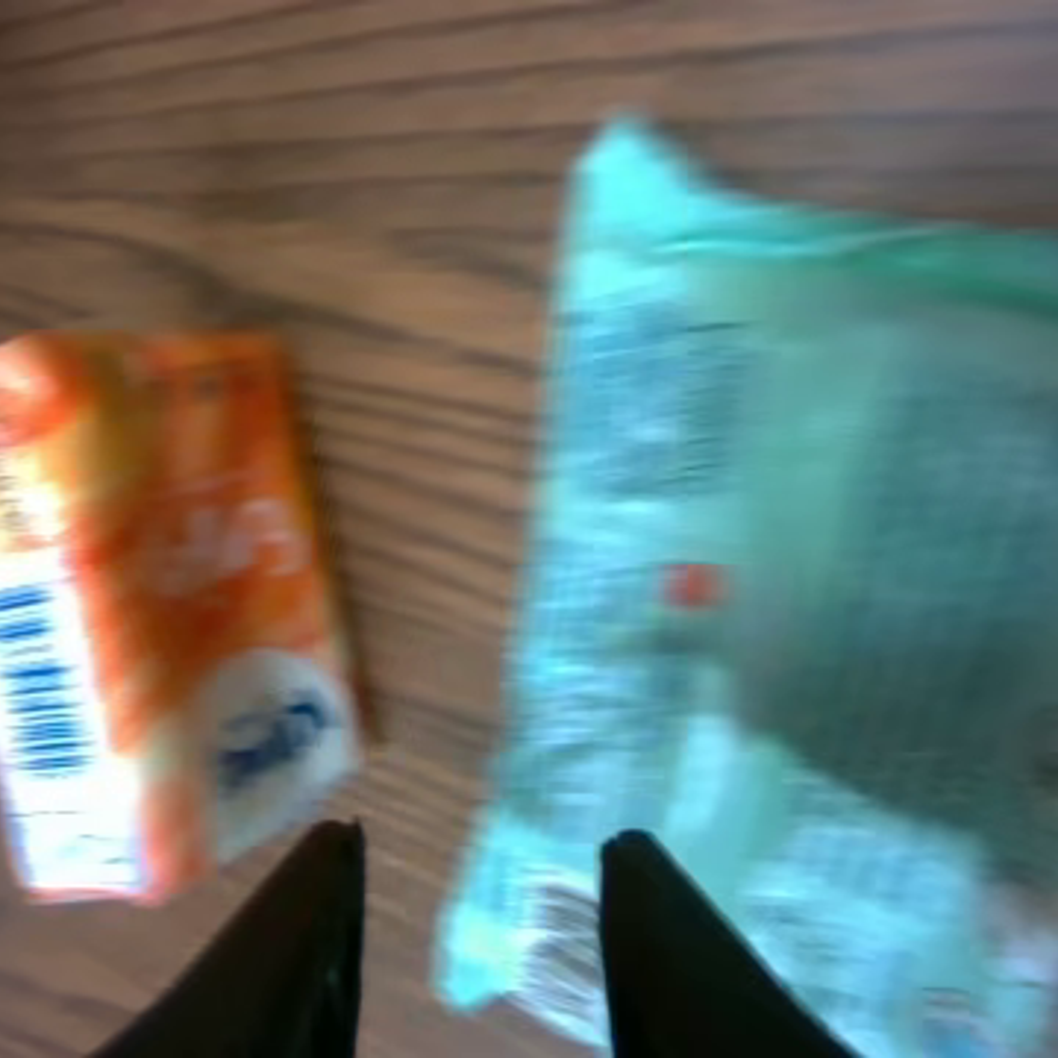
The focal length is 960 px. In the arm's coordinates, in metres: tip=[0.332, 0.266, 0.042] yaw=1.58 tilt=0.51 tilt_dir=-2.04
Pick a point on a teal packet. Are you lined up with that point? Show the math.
Teal packet: pixel (941, 456)
Where the gripper would land: (593, 762)
Offset right in the image ≈ 0.036 m
Offset up in the image ≈ 0.042 m
Image right, in the arm's axes = (cos(yaw), sin(yaw)) = (cos(1.58), sin(1.58)) = (-0.009, 1.000)
Image up, in the arm's axes = (-sin(yaw), cos(yaw)) = (-1.000, -0.009)
Move = offset right · image right + offset up · image up = 0.036 · (-0.009, 1.000) + 0.042 · (-1.000, -0.009) = (-0.042, 0.036) m
Goal = tip + move = (0.332, 0.266) + (-0.042, 0.036) = (0.290, 0.302) m
Distance to move = √((-0.042)² + 0.036²) = 0.055 m
Lined up (within 0.02 m)? 0.055 ≥ 0.02, so no
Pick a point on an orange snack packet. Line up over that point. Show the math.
Orange snack packet: pixel (98, 445)
Where the gripper would land: (593, 762)
Offset right in the image ≈ -0.062 m
Offset up in the image ≈ 0.039 m
Image right, in the arm's axes = (cos(yaw), sin(yaw)) = (cos(1.58), sin(1.58)) = (-0.009, 1.000)
Image up, in the arm's axes = (-sin(yaw), cos(yaw)) = (-1.000, -0.009)
Move = offset right · image right + offset up · image up = -0.062 · (-0.009, 1.000) + 0.039 · (-1.000, -0.009) = (-0.038, -0.062) m
Goal = tip + move = (0.332, 0.266) + (-0.038, -0.062) = (0.294, 0.204) m
Distance to move = √((-0.038)² + (-0.062)²) = 0.073 m
Already lined up (within 0.02 m)? 0.073 ≥ 0.02, so no
